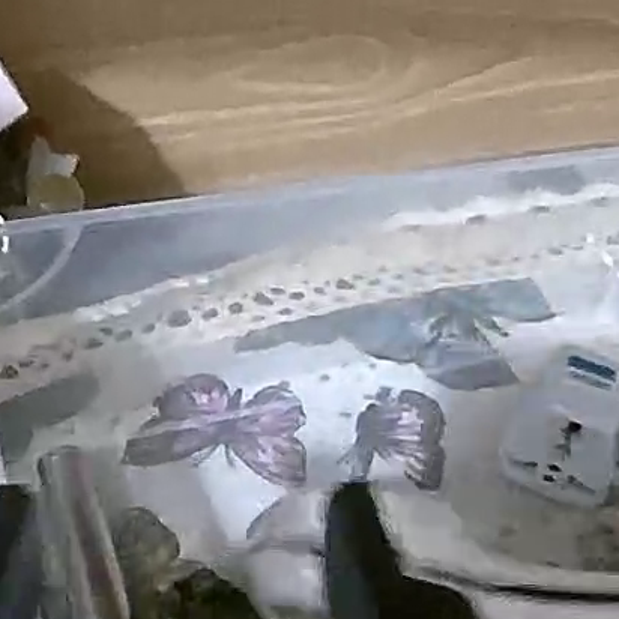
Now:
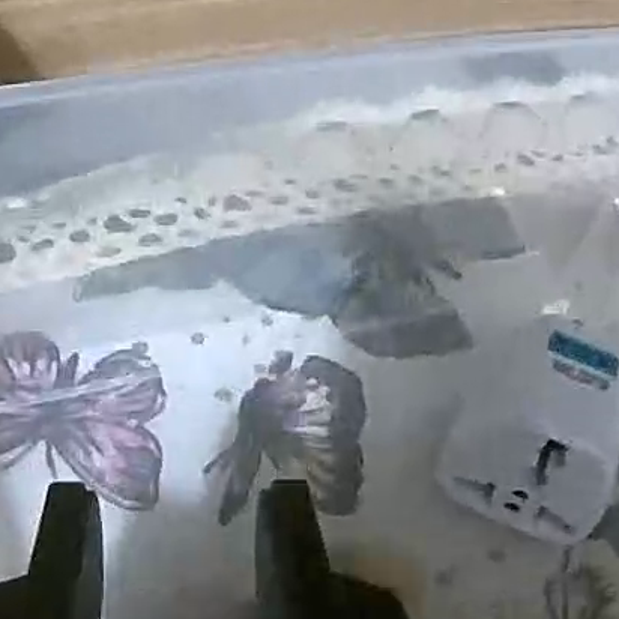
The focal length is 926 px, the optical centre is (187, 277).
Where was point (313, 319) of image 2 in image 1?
[404, 364]
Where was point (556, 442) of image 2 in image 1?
[574, 423]
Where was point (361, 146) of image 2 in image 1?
[432, 242]
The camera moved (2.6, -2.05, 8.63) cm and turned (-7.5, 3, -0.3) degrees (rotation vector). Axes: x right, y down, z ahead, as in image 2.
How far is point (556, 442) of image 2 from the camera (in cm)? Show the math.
Same point in image 1: (574, 423)
Lens distortion: too large to triangulate
Depth ≈ 15.9 cm
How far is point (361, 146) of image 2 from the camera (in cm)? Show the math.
Same point in image 1: (432, 242)
Lens distortion: too large to triangulate
Depth ≈ 25.4 cm
